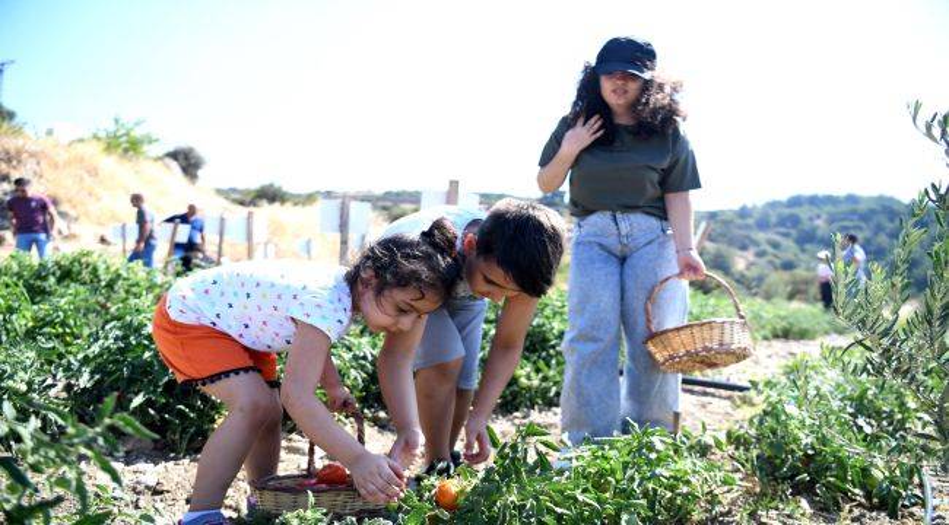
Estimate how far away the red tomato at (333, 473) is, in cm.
235.4
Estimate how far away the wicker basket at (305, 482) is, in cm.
227.3
